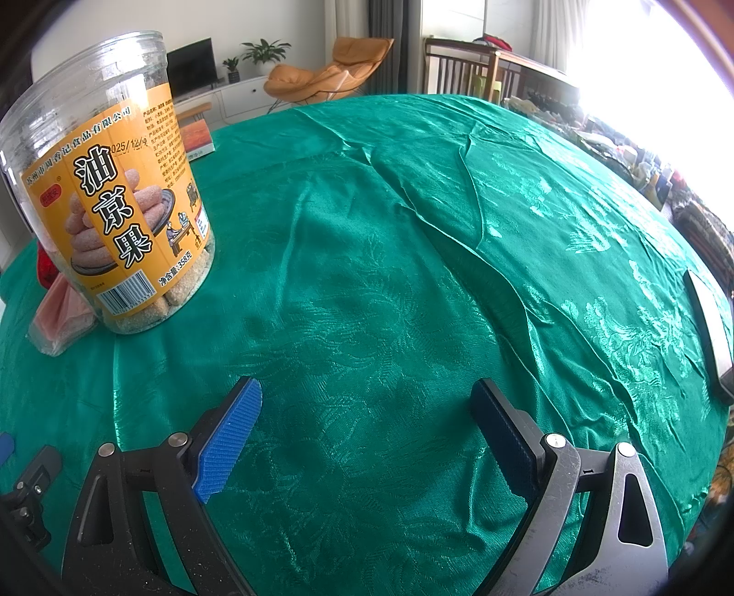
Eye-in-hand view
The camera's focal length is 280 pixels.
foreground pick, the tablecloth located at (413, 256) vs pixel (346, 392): pixel (346, 392)
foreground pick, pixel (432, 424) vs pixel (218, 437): pixel (218, 437)
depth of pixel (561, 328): 0.13 meters
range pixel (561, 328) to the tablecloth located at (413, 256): 0.09 meters
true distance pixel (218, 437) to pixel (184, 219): 0.11 meters
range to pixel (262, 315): 0.14 meters
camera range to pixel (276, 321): 0.13 meters
